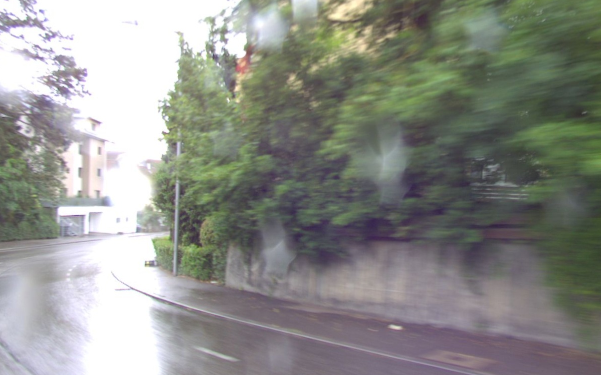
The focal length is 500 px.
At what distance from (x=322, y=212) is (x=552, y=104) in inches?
170

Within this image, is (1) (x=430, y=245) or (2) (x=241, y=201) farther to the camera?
(2) (x=241, y=201)

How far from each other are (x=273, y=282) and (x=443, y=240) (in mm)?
4907

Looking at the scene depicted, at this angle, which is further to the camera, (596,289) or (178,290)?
(178,290)

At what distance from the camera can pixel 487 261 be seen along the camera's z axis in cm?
707

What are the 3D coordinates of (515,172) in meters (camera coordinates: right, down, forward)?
(3.05, -0.21, 7.00)

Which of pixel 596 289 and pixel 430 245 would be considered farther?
pixel 430 245

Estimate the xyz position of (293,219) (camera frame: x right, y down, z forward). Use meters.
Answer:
(-0.11, 0.62, 9.89)

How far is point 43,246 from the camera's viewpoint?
30.3 m

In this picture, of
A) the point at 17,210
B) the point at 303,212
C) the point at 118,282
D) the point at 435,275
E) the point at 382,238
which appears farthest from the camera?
the point at 17,210

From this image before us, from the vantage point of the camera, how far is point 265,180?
34.3 ft

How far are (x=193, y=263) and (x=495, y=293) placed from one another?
439 inches

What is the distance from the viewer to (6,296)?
1107cm

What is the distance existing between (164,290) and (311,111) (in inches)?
213

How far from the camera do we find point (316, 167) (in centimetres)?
960

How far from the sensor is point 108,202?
2554 inches

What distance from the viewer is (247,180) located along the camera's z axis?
33.2 ft

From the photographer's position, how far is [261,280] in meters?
12.0

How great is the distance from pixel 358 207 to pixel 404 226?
2.70 feet

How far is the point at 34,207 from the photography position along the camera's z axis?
42.9m

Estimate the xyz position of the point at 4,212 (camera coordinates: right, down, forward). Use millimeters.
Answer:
(-21149, 1787, 36826)

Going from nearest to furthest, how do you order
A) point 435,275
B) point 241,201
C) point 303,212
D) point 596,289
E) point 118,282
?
point 596,289, point 435,275, point 303,212, point 241,201, point 118,282

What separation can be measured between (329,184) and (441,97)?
3786mm
